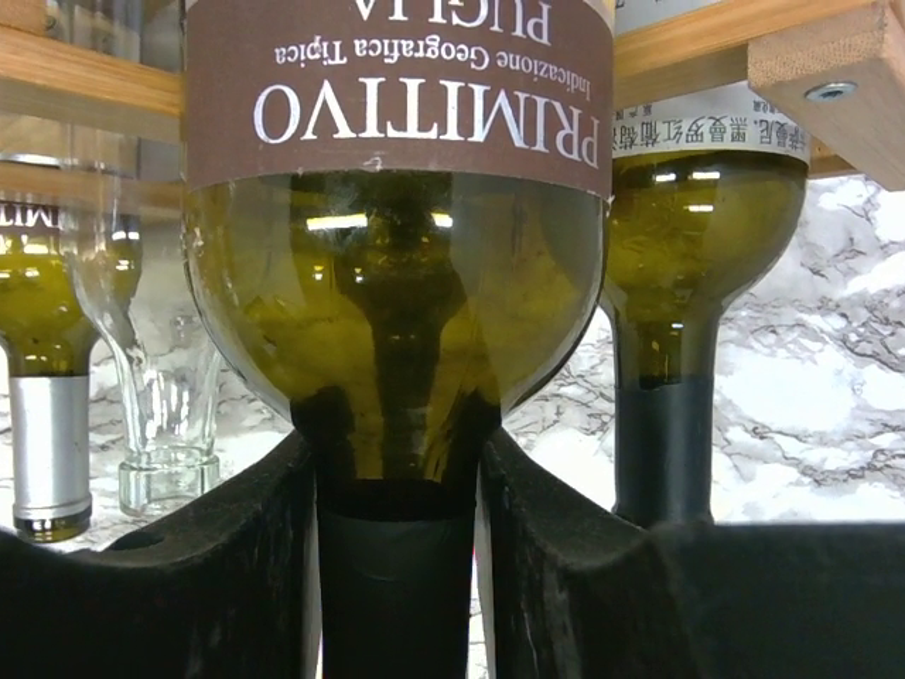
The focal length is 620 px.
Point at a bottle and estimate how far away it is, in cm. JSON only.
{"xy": [396, 144], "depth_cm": 9.1}
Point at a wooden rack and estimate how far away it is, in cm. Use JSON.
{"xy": [846, 60], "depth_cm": 9.7}
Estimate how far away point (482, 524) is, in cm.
11.1
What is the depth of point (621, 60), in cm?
12.1
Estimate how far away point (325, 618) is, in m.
0.114
